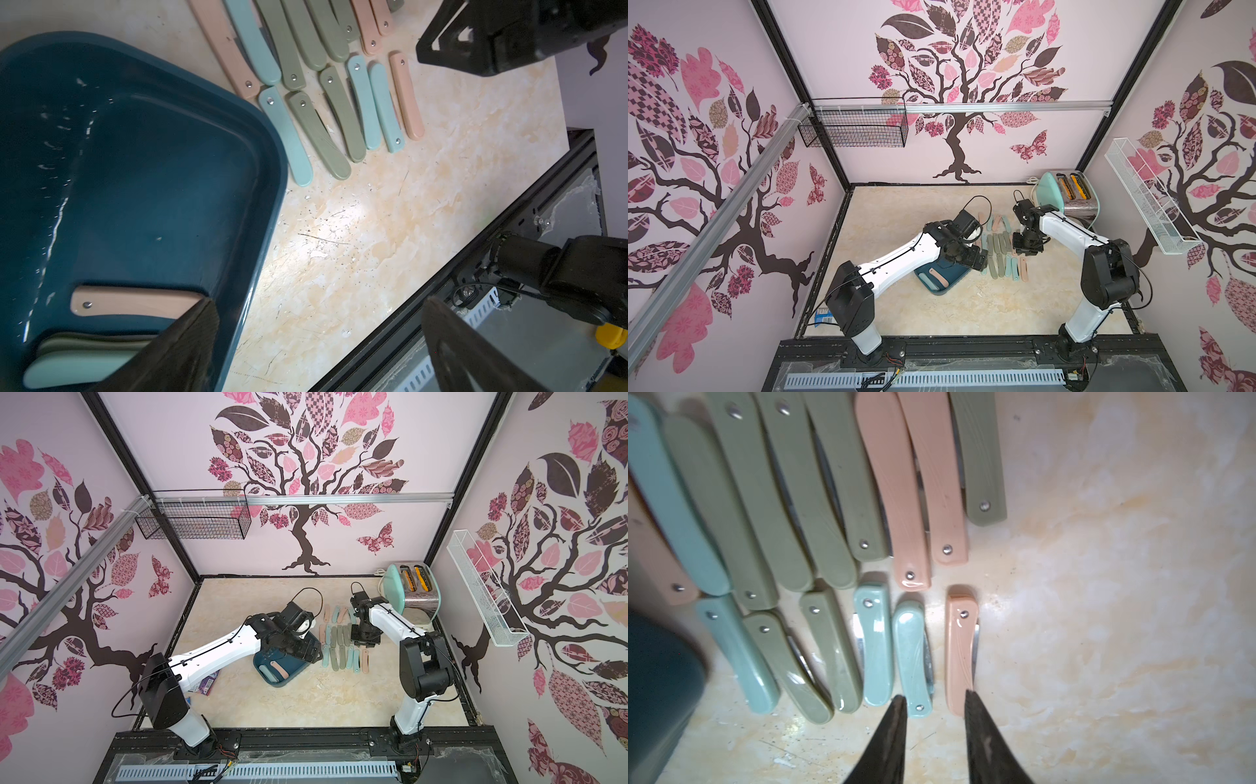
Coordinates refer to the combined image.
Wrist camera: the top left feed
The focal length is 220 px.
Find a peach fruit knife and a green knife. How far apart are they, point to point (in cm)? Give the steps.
Peach fruit knife: at (136, 302), depth ~ 18.5 cm
Green knife: at (95, 340), depth ~ 17.6 cm
Offset in the image plane ~ 3.5 cm
Depth offset = 18.5 - 17.6 = 0.9 cm
Straight-line distance = sqrt(offset in the image plane**2 + depth offset**2) = sqrt(3.5**2 + 0.9**2) = 3.6 cm
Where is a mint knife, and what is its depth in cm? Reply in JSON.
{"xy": [78, 368], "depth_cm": 15.9}
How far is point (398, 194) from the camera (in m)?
0.289
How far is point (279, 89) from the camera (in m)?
0.216
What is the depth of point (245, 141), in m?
0.206
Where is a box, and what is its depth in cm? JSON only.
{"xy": [152, 203], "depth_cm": 18.7}
